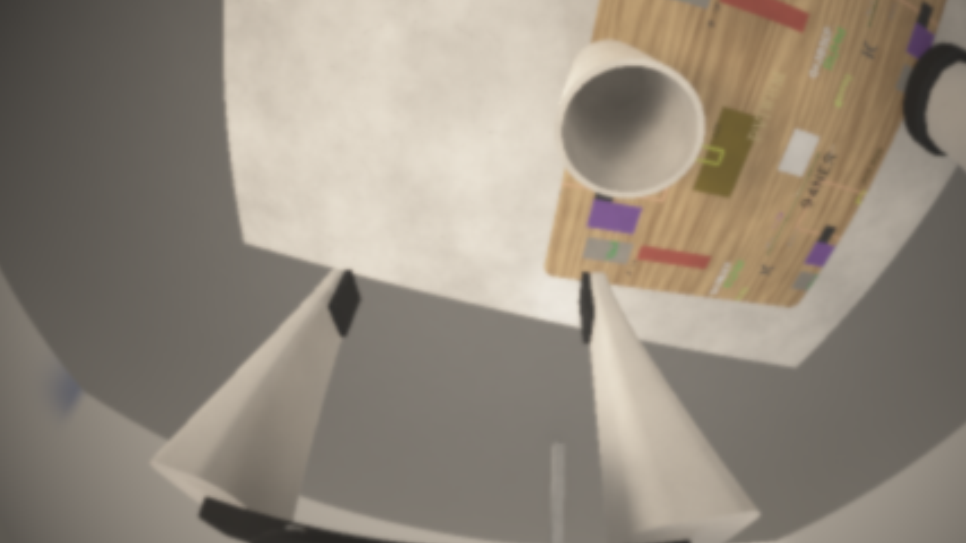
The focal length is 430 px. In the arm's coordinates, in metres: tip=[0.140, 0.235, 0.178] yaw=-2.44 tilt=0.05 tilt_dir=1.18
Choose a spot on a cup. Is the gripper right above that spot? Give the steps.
Cup: pixel (627, 123)
Going straight down, the gripper lands at: (511, 104)
Offset right in the image ≈ 0.069 m
Offset up in the image ≈ 0.002 m
Image right, in the arm's axes = (cos(yaw), sin(yaw)) = (cos(-2.44), sin(-2.44)) = (-0.764, -0.645)
Image up, in the arm's axes = (-sin(yaw), cos(yaw)) = (0.645, -0.764)
Move = offset right × image right + offset up × image up = 0.069 × (-0.764, -0.645) + 0.002 × (0.645, -0.764) = (-0.051, -0.046) m
Target = tip + move = (0.140, 0.235) + (-0.051, -0.046) = (0.089, 0.189) m
Length of the move = √((-0.051)² + (-0.046)²) = 0.069 m
Lined up (within 0.02 m)? 0.069 ≥ 0.02, so no
